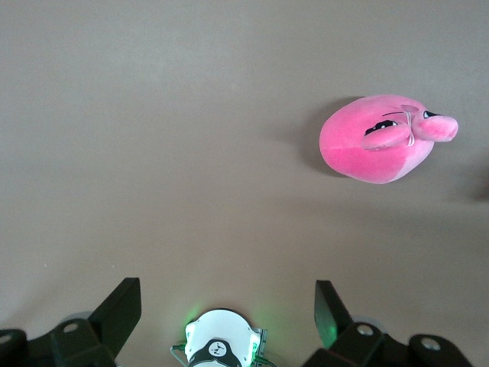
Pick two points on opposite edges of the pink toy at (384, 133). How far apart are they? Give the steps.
Physical size ≈ 13.5 cm
Edges: (358, 99), (412, 169)
Size in the image = √((412 - 358)² + (169 - 99)²) = 88 px
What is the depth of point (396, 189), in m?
0.575
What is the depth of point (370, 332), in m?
0.104
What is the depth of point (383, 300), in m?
0.643
